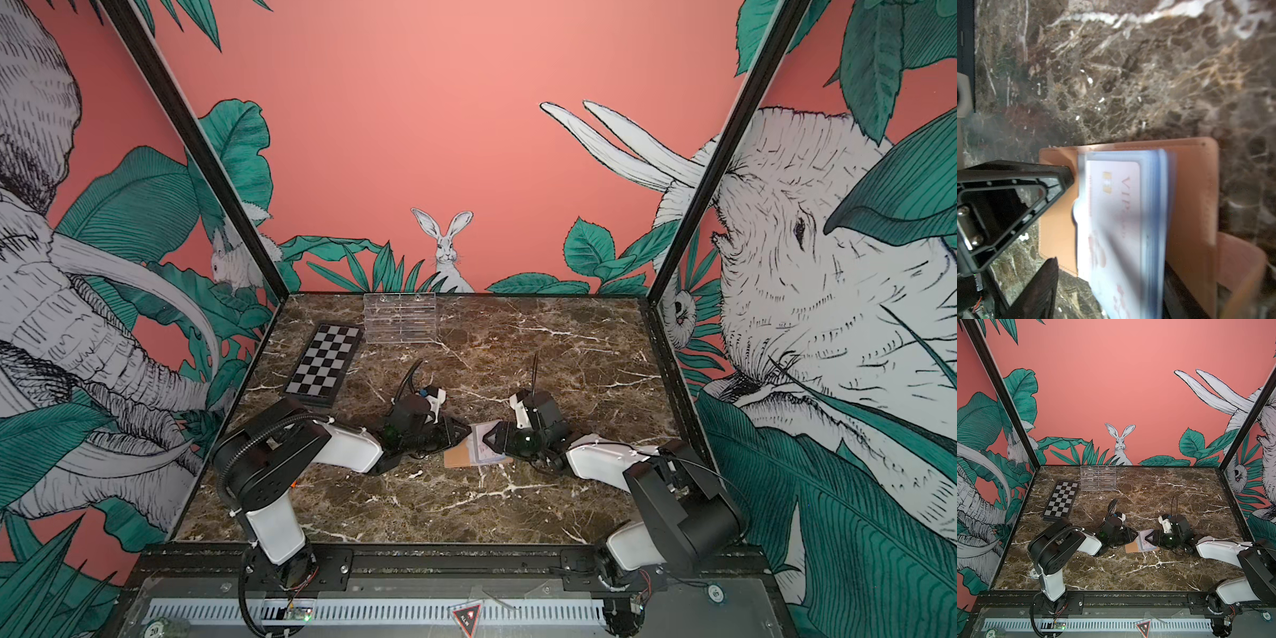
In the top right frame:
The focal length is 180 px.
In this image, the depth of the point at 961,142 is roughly 14.9 cm.
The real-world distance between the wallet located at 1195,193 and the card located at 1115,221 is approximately 4.1 cm.
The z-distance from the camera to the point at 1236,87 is 8.2 cm.
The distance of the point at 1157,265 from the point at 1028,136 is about 19.2 cm.
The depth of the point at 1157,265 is 7.7 cm.
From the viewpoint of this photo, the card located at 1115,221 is 9.4 cm away.
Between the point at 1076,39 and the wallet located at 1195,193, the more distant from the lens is the point at 1076,39.
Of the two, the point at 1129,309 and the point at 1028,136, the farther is the point at 1028,136.
